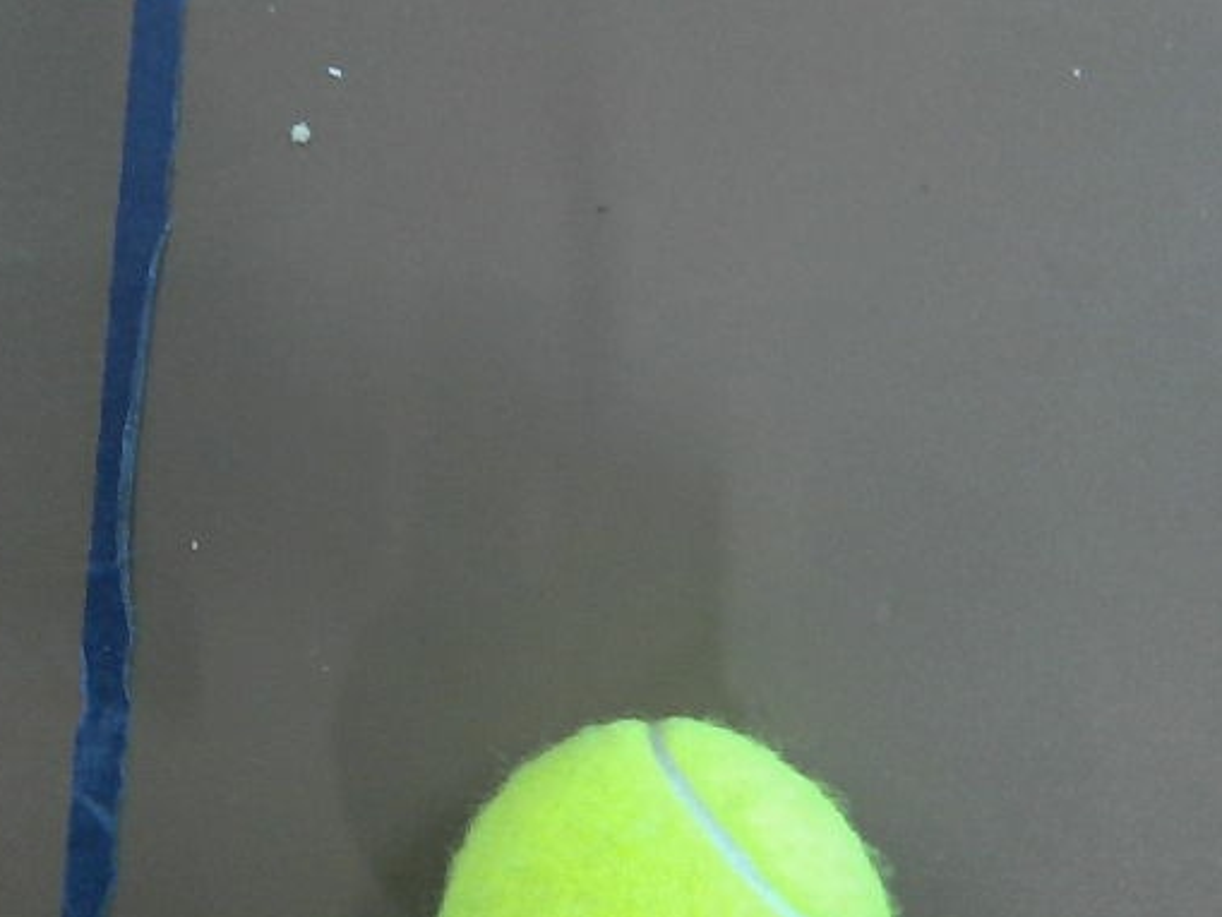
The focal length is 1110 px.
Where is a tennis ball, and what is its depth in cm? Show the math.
Pixel: (644, 826)
Opposite edges: (474, 825), (848, 825)
Apparent size = 848 - 474 = 374 px
True size ≈ 5.6 cm
Depth = focal length × true size / apparent size = 1110 × 5.6 / 374 = 16.6 cm
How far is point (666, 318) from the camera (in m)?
0.207
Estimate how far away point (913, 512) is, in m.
0.206
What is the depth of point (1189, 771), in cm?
20.5
